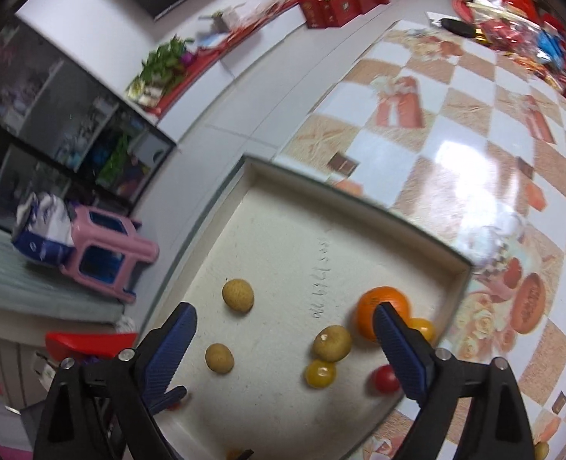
From where the camera sits, does pixel (374, 155) lie nearer than pixel (373, 380)?
Answer:
no
From where the camera sits, does pixel (334, 92) lie nearer than pixel (392, 331)?
Answer:
no
From where the camera sits, does pixel (245, 418) lie nearer than pixel (405, 343)?
Answer:
no
Please tell me the depth of pixel (135, 292) as seen from the camera.
Answer:
approximately 107.8 centimetres
